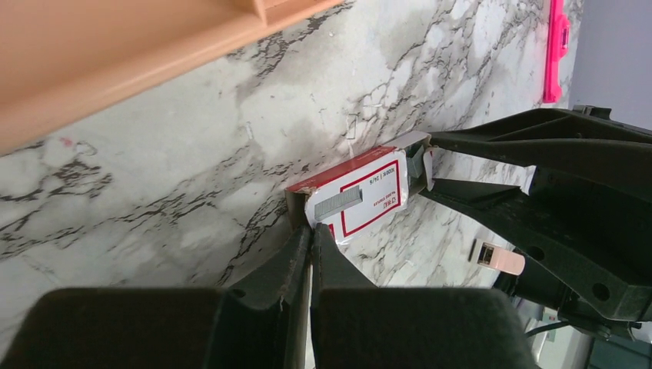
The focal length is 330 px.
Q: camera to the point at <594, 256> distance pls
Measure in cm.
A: About 15.6cm from the camera.
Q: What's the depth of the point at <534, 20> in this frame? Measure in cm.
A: 35.0cm or so.
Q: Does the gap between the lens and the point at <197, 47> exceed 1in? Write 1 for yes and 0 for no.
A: 1
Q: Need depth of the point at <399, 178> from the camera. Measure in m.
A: Close to 0.179m.
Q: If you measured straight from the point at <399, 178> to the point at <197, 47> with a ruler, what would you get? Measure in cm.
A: Estimated: 13.2cm.
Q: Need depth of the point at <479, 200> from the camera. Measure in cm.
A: Roughly 19.9cm from the viewpoint.
